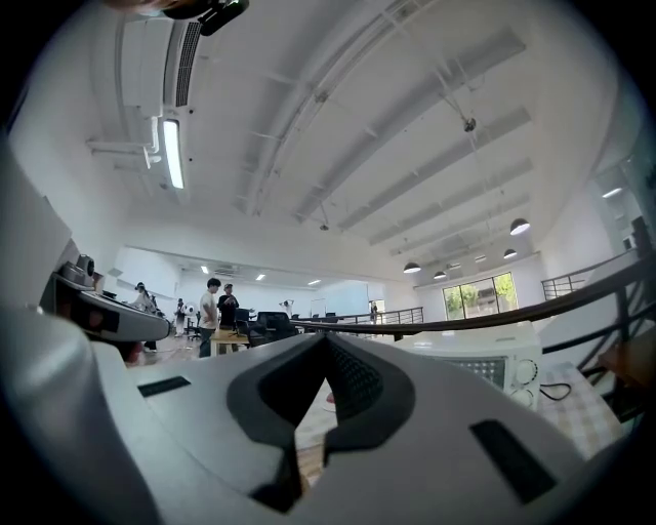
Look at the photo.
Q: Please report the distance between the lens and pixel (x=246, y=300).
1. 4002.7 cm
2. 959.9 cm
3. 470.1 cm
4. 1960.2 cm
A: 3.
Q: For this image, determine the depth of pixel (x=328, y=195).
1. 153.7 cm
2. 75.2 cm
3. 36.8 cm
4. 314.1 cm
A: 4.
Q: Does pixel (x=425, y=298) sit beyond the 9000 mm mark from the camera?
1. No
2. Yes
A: 1.
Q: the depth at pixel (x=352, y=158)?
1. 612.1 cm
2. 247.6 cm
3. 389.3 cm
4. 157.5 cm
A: 2.
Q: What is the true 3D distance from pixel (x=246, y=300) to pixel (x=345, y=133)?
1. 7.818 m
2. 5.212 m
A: 2.
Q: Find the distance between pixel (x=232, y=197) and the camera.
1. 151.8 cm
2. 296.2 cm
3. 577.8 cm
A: 2.
